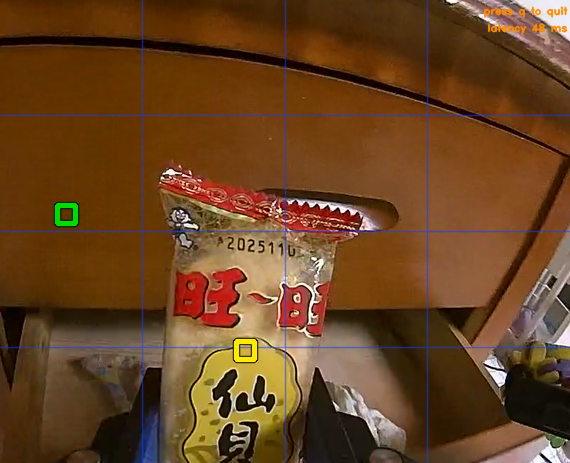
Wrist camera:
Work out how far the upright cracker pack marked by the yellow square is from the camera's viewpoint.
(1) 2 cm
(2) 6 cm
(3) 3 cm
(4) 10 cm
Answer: (4) 10 cm
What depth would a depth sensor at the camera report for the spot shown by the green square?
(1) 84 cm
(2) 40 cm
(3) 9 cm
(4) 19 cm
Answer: (4) 19 cm
